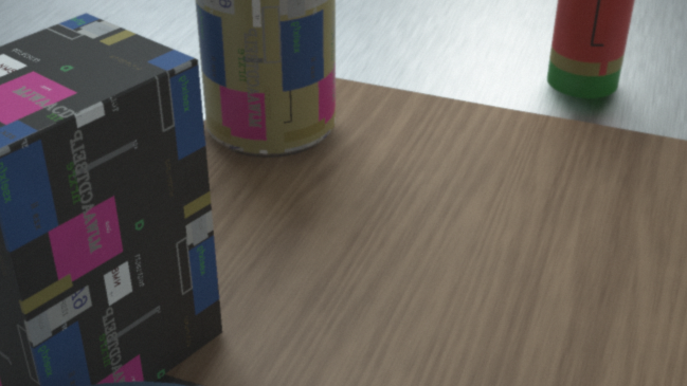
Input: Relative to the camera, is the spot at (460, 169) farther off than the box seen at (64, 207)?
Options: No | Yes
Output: Yes
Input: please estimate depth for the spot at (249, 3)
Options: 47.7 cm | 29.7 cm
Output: 47.7 cm
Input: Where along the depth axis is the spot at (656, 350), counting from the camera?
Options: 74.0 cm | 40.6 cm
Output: 40.6 cm
